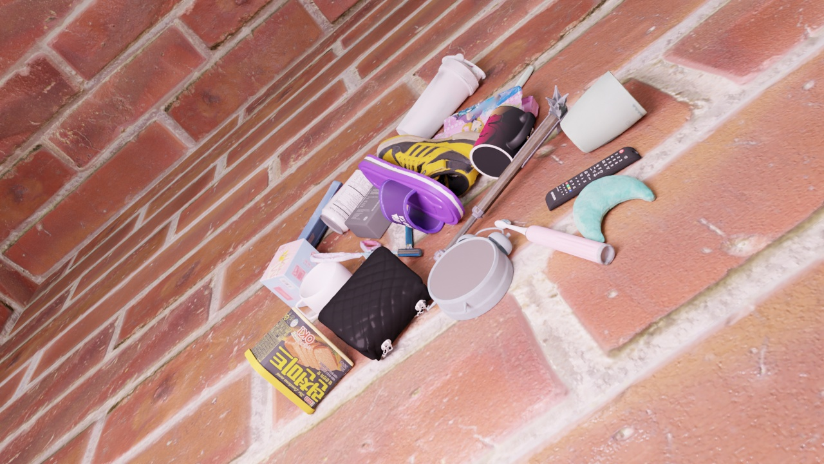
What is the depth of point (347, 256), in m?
1.05
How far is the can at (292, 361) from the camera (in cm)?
90.0
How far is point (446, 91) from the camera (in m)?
1.25
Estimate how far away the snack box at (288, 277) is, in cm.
114.9
